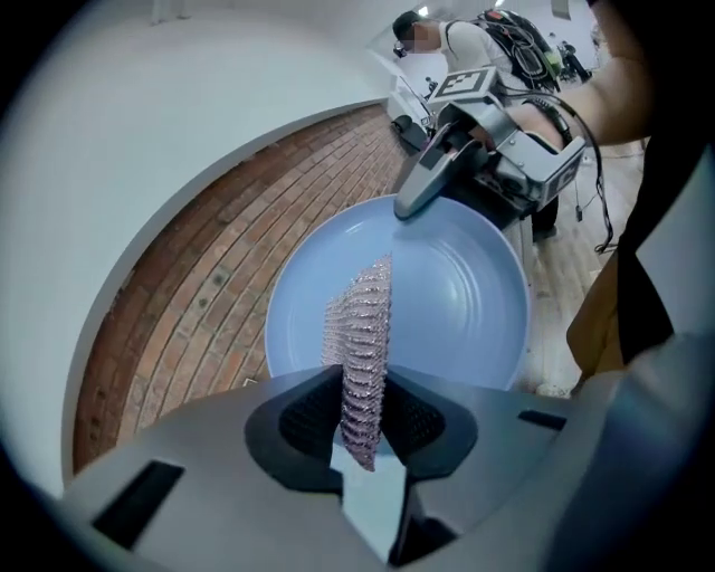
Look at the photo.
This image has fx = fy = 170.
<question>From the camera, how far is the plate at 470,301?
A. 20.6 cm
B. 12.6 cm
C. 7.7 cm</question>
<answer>B</answer>
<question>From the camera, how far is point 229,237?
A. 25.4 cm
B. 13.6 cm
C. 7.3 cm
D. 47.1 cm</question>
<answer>D</answer>
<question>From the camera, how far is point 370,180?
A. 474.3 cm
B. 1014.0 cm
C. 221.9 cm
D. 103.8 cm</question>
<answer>D</answer>
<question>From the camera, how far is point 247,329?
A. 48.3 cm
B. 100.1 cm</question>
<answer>A</answer>
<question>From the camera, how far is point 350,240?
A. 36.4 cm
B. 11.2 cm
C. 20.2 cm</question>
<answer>C</answer>
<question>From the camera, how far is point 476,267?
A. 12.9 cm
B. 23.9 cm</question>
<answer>A</answer>
